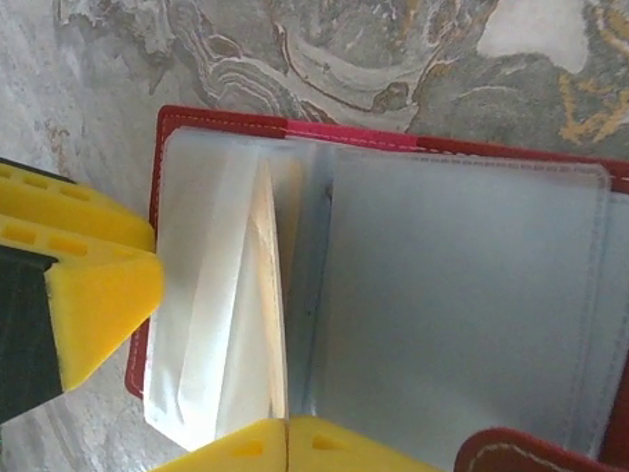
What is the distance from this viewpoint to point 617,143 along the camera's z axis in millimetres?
97

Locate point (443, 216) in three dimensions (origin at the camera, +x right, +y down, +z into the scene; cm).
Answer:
(2.6, -0.4, 11.2)

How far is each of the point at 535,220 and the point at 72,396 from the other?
0.230 meters

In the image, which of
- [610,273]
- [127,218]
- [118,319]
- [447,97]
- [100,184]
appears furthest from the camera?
[100,184]

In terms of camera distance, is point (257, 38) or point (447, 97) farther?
point (257, 38)

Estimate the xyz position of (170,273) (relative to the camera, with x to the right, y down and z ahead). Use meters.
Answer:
(-0.045, 0.012, 0.165)

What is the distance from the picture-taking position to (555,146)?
104 millimetres

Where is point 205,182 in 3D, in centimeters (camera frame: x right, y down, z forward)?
(-3.2, -1.6, 15.4)

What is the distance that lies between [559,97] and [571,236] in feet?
0.087

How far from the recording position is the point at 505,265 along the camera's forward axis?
0.341ft

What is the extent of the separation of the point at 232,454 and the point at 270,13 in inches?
4.74

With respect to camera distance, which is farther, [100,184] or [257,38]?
[100,184]

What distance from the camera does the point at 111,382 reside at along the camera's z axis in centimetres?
22.4

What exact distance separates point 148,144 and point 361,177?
10.2 cm

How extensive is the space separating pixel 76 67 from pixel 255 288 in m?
0.157

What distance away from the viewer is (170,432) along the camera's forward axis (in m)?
0.165

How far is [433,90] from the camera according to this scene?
120 millimetres

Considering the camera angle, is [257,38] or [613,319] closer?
[613,319]

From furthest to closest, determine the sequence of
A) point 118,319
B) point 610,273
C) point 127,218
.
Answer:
point 127,218, point 118,319, point 610,273

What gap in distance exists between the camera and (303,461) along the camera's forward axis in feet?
0.244

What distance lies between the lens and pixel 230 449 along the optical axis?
3.09 inches

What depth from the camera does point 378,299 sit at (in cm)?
12.3

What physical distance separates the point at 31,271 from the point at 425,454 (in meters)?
0.097
